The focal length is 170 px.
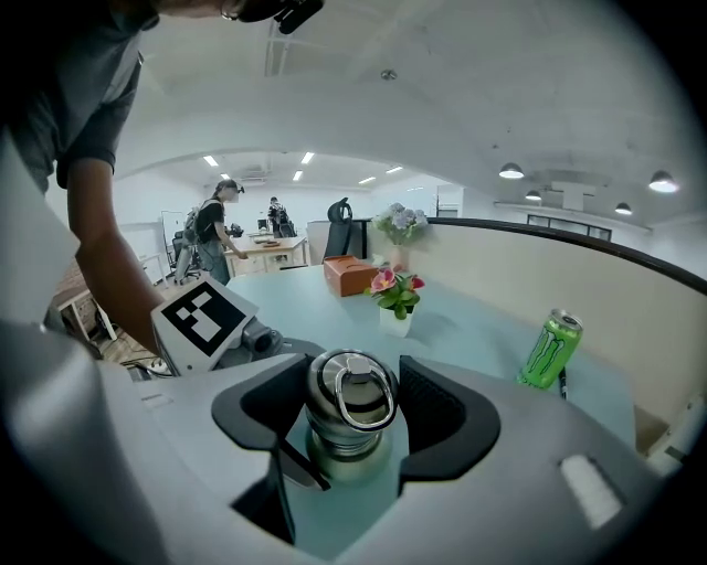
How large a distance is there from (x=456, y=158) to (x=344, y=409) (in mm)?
4623

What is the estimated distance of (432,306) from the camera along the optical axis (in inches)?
18.56

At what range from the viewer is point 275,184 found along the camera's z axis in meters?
4.692

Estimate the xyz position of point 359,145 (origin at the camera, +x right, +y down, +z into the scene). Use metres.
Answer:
(0.079, -2.289, 2.468)

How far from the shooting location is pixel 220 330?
0.330ft

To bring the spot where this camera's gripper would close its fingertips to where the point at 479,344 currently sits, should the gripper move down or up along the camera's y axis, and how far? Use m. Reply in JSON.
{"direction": "down", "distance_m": 0.100}

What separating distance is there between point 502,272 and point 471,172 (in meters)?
4.684

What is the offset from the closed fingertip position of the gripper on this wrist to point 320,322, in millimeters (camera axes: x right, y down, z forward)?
(-78, 65, 291)

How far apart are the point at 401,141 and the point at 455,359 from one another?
3.560 metres

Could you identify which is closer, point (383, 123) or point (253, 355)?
point (253, 355)

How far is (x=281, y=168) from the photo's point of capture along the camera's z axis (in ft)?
13.886

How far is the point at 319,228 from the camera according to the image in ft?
6.610

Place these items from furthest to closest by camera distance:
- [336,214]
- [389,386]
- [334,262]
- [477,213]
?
[477,213] > [336,214] > [334,262] > [389,386]

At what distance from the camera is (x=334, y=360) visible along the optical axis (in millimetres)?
100

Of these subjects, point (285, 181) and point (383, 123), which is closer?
point (383, 123)

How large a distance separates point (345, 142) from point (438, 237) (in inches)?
109.87

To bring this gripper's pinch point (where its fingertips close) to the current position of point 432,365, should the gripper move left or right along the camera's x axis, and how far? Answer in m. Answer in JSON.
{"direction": "right", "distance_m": 0.051}

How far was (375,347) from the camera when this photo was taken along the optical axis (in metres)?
0.316

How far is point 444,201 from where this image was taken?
451.1cm

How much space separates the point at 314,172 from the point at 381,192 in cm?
221.5

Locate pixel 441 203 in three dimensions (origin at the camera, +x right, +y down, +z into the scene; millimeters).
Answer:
(2690, -2239, 4591)

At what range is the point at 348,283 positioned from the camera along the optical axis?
0.539 m

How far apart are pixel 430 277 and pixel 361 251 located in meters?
0.545

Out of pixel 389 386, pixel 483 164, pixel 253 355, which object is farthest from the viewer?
pixel 483 164

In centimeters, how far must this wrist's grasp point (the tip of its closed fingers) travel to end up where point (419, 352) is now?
25.2

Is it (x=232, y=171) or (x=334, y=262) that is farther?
(x=232, y=171)

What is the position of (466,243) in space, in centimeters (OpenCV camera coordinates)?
(39.3, -11.3, 51.3)
